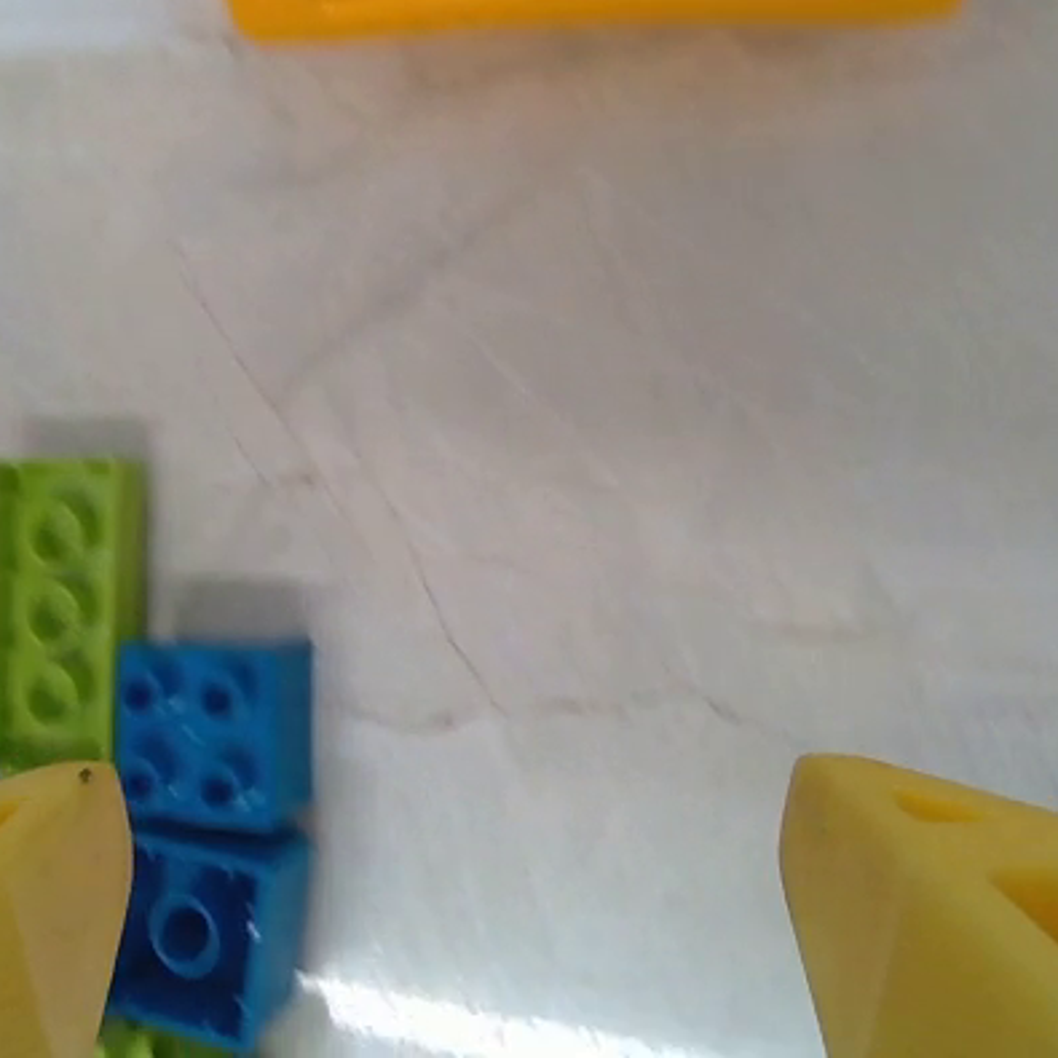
Query: Would you mind estimating how wide the blue lego @ (212, 716) is? Roughly is fine.
Result: Around 36 mm.
Query: dist the blue lego @ (212, 716) to the blue brick @ (212, 938)? Roughly is fine.
Result: Around 38 mm.
Query: If I'm looking through this camera, how far away is the blue brick @ (212, 938)? Roughly is fine.
Result: Around 183 mm.
